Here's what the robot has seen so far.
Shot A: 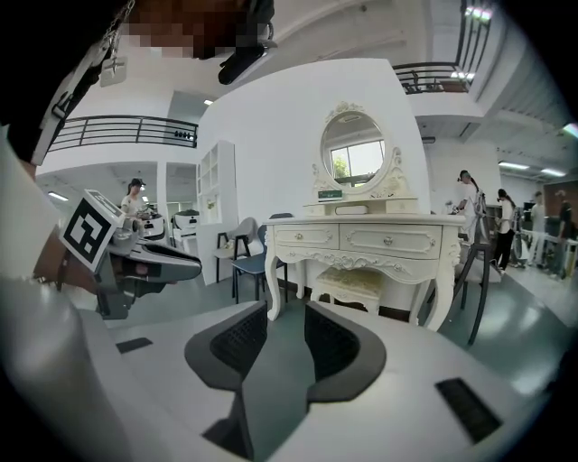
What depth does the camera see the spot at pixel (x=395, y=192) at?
60.2 centimetres

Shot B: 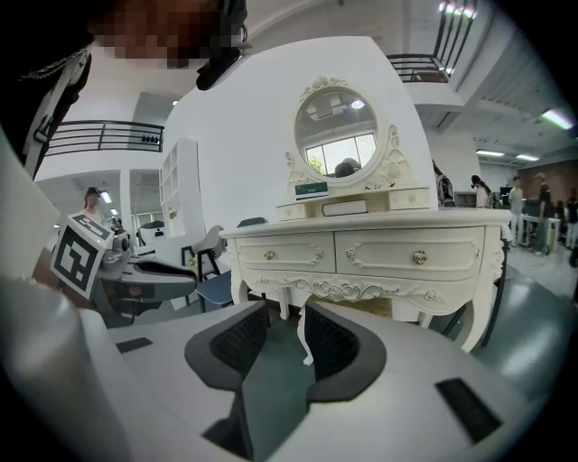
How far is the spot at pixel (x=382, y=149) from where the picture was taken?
46.0 centimetres

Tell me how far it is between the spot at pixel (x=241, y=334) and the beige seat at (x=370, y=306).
48.3 centimetres

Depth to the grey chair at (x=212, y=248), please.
97.7 centimetres

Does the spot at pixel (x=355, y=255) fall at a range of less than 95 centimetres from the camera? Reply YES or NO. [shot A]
YES

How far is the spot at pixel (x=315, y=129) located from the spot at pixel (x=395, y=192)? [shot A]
67.2 centimetres

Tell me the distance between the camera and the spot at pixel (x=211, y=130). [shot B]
101.9 centimetres

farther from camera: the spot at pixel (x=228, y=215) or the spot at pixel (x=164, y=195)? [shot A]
the spot at pixel (x=164, y=195)

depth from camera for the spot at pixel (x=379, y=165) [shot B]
48.2 centimetres

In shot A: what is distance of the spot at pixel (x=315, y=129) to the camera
81.4 centimetres

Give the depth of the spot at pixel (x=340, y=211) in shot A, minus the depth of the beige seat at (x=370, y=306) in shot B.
23.8 centimetres

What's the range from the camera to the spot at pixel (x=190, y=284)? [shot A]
142.5 centimetres

